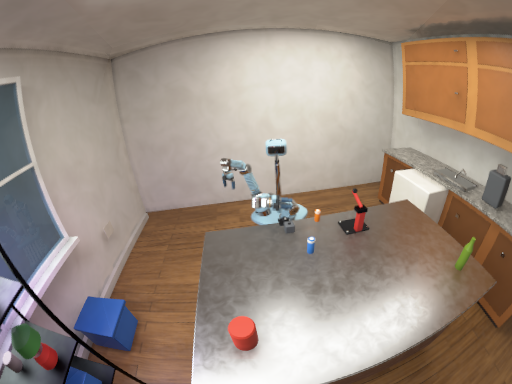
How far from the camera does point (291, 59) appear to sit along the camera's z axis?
8.803 feet

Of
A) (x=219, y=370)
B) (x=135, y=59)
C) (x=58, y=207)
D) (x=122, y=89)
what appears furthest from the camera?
(x=122, y=89)

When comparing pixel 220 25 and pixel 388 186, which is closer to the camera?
pixel 220 25

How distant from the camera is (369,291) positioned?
0.828 meters

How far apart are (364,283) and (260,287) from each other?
0.511 meters

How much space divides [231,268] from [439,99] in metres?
2.787

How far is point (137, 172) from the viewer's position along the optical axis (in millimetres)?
3180

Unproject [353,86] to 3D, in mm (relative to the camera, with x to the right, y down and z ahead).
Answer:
(1588, -1719, 2926)

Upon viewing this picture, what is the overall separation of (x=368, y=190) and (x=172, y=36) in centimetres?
401.6

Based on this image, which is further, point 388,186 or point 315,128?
point 315,128

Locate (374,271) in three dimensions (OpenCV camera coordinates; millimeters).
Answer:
(611, 410, 928)

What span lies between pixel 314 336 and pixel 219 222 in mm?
2513

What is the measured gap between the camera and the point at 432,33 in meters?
1.581

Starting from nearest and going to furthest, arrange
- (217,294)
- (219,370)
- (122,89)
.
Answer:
1. (219,370)
2. (217,294)
3. (122,89)

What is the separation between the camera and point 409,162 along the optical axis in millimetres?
2212

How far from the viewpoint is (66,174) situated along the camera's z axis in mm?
1581

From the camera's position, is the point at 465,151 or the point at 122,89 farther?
the point at 122,89

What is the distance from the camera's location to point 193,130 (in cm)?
301.2

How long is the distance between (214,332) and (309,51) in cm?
343.1

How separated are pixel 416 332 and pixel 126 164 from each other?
377.6 centimetres

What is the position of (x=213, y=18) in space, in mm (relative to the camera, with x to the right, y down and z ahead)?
(-489, -1995, 1846)

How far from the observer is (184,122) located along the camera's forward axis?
9.646 ft

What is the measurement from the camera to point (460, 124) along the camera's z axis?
1464 millimetres
